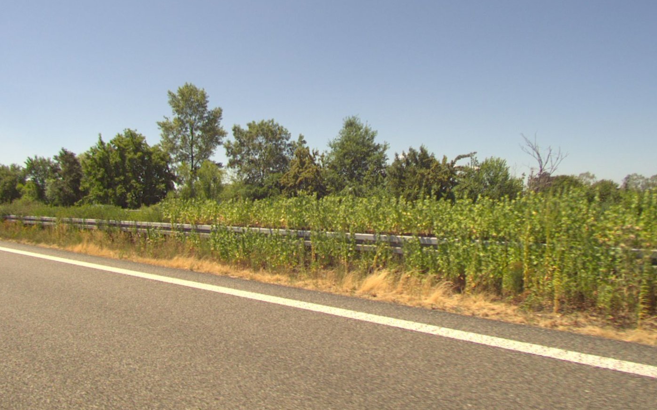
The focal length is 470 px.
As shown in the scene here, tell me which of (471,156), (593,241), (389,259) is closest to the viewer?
(593,241)

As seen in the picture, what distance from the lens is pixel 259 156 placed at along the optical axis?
4903 centimetres

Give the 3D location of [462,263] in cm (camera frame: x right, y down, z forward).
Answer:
(198, 85, 727)

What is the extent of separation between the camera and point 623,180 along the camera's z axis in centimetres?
2689

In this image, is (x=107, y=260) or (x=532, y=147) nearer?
(x=107, y=260)

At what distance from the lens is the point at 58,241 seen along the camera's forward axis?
48.9ft

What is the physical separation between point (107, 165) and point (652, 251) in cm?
6199

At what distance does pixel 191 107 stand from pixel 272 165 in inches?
738

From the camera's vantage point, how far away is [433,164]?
33493mm

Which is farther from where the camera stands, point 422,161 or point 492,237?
point 422,161

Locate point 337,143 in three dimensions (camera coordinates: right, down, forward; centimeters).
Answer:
(72, -486, 3848)

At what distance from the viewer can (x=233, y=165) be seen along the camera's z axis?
140 ft

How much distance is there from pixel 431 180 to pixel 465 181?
2.26m

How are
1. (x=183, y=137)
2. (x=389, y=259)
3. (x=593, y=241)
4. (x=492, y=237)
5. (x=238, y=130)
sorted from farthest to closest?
1. (x=183, y=137)
2. (x=238, y=130)
3. (x=389, y=259)
4. (x=492, y=237)
5. (x=593, y=241)

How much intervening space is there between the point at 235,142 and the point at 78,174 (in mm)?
36531

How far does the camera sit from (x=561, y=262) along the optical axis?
668cm

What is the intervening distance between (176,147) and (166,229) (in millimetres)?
49639

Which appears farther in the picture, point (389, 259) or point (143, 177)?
point (143, 177)

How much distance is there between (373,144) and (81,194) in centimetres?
4815

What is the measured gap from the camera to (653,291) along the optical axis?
6.04m

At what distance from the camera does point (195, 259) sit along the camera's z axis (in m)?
11.1

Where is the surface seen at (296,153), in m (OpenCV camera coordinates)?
(-2.73, -4.26, 39.50)

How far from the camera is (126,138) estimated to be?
190 feet
